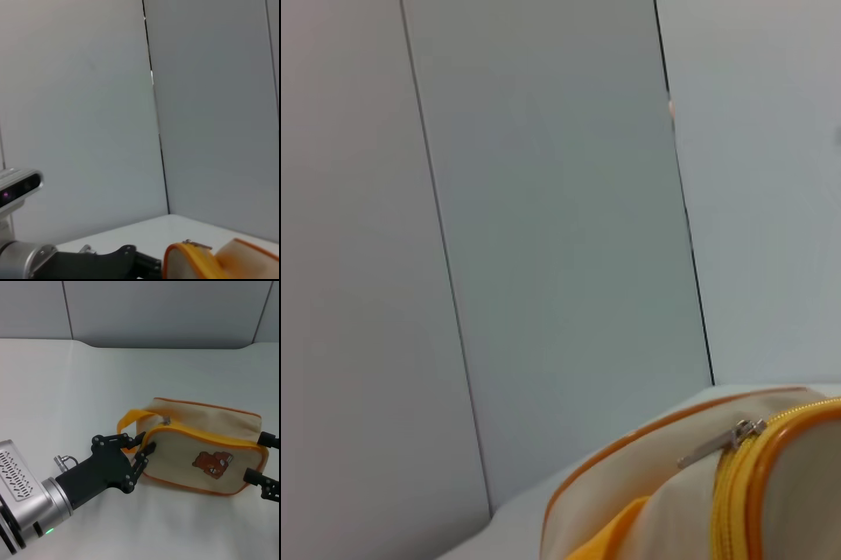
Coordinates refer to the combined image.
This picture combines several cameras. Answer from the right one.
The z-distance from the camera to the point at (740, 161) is 82.8 centimeters.
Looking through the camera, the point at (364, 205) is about 50.9 centimeters away.
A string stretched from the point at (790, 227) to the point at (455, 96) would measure 42.1 centimeters.
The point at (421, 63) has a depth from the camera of 56.6 centimeters.
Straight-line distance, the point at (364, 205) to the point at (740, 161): 47.9 centimeters.
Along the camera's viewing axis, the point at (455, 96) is 59.0 centimeters out.
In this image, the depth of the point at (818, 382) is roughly 81.9 centimeters.
